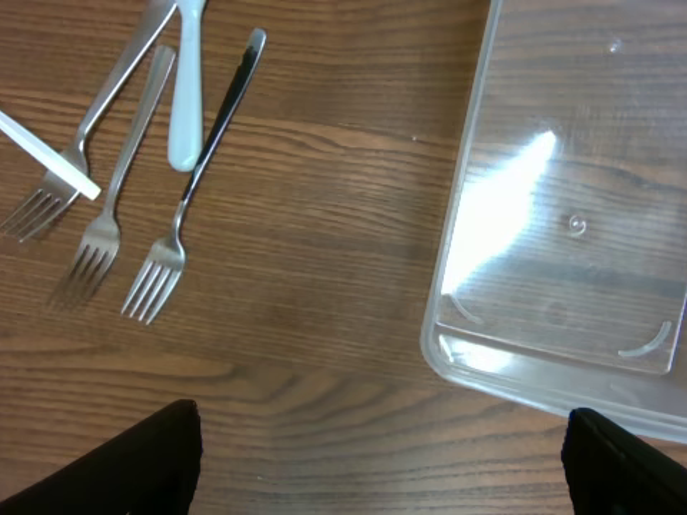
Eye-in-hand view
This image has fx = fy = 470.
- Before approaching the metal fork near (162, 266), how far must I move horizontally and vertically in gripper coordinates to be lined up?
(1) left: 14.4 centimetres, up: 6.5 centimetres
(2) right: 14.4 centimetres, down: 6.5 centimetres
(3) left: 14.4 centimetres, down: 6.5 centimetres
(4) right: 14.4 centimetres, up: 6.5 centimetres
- (3) left: 14.4 centimetres, down: 6.5 centimetres
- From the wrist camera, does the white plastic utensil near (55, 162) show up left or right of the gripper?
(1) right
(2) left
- (2) left
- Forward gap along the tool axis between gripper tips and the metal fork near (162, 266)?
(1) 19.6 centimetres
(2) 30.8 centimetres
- (1) 19.6 centimetres
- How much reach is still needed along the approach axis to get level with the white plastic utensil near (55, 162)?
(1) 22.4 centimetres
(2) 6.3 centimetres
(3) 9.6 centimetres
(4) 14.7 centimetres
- (1) 22.4 centimetres
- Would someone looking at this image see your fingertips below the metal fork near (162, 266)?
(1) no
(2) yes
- (2) yes
